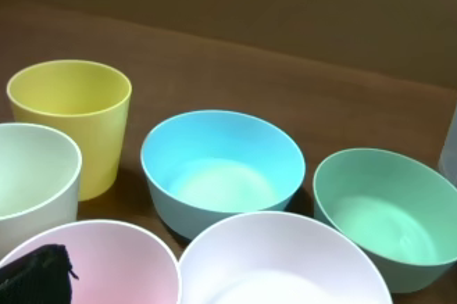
Measured sideways from the fingers, the position of the yellow cup located at (68, 93) is 16.4 centimetres left.
Projected onto the approach axis, the distance from the fingertips to the blue bowl located at (222, 161) comes to 25.8 centimetres.
Seen from the camera, the yellow cup located at (68, 93) lies at a depth of 33.4 centimetres.
The lateral correction needed for the blue bowl located at (222, 161) is to the left.
